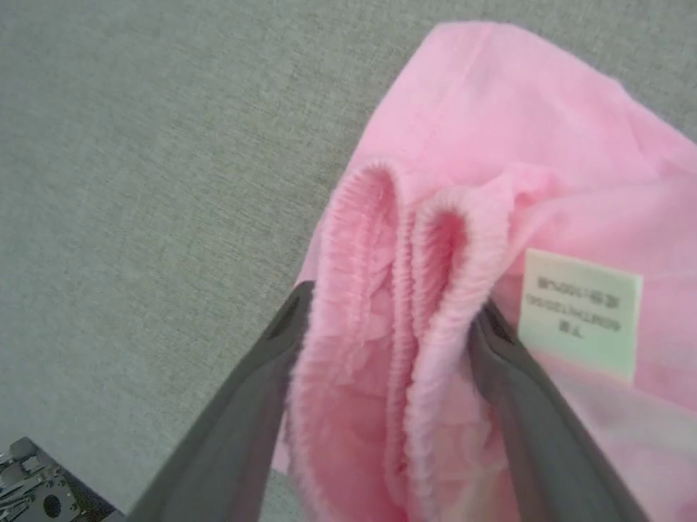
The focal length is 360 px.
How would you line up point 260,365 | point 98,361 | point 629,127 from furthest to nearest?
point 98,361 > point 629,127 > point 260,365

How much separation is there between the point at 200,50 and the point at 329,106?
0.203 ft

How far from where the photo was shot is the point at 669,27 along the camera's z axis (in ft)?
0.35

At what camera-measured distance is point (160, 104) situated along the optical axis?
0.15m

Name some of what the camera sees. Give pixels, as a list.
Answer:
- white label [579, 311]
- gathered elastic waistband [420, 239]

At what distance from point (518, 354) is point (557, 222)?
0.04 meters

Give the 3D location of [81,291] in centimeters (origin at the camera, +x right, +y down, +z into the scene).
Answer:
(-11.2, 1.3, 15.9)

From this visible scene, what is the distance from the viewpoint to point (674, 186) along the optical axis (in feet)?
0.34

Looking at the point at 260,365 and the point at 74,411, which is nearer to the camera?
the point at 260,365

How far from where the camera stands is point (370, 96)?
0.13 m

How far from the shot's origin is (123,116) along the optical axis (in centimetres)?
15.4

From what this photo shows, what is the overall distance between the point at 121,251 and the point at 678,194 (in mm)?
201

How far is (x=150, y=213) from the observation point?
0.15 meters

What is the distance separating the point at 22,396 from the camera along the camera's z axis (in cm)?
17.4

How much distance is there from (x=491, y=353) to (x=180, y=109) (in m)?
0.14

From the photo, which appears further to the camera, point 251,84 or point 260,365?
point 251,84

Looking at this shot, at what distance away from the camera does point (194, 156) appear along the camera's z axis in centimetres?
14.4

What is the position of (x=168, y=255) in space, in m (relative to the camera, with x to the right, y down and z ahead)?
(-0.070, -0.002, 0.146)
